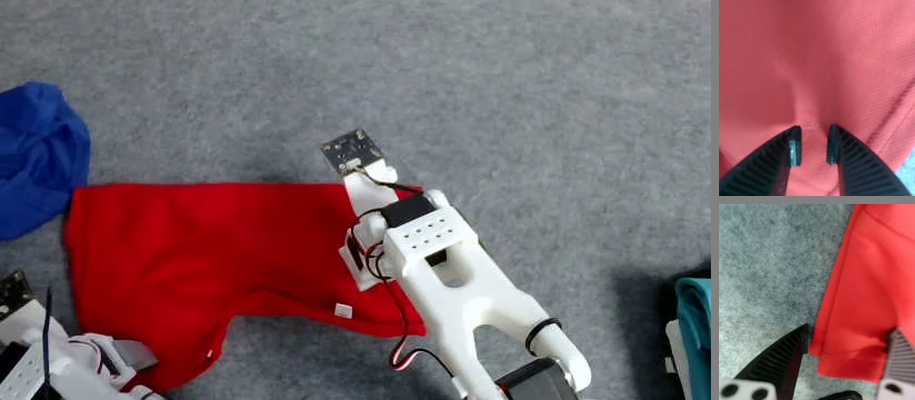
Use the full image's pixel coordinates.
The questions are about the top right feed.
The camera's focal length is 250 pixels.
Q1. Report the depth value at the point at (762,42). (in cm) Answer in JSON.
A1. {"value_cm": 12.5}

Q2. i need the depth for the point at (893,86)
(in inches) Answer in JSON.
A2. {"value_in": 4.9}

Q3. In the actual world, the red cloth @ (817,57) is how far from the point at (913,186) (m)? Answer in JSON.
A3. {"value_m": 0.099}

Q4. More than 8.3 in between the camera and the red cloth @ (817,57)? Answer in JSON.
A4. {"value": false}

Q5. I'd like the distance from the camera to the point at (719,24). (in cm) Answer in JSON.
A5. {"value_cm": 12.3}

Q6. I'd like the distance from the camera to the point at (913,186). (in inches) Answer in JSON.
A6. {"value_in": 6.0}

